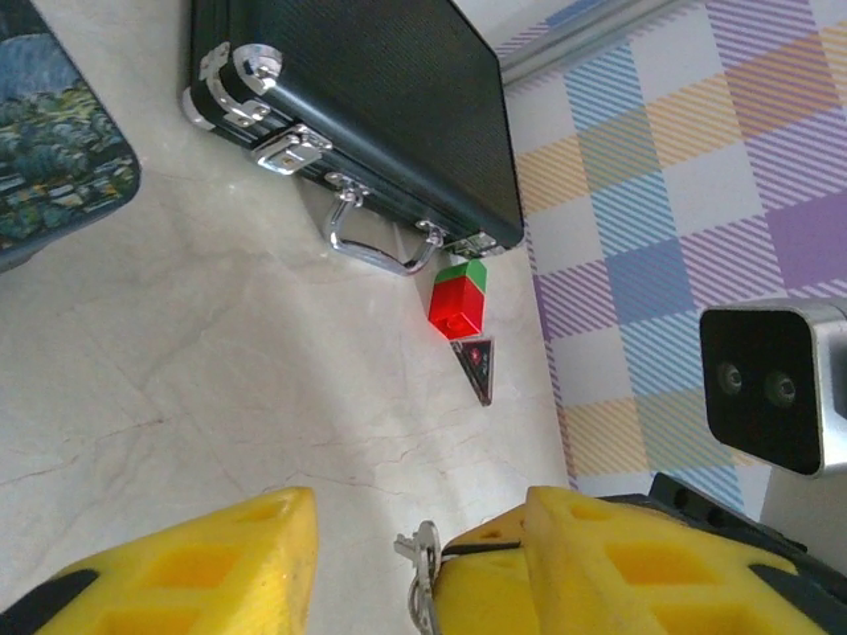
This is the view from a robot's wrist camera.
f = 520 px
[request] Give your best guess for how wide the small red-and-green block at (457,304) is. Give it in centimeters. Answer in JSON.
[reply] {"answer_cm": 4.3}
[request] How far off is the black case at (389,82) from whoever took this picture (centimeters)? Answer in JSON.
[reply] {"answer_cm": 31.9}
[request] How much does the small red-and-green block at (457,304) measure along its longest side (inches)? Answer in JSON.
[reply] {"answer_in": 2.4}
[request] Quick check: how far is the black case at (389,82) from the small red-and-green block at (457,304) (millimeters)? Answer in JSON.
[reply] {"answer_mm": 172}
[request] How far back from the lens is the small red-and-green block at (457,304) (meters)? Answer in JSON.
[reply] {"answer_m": 0.415}
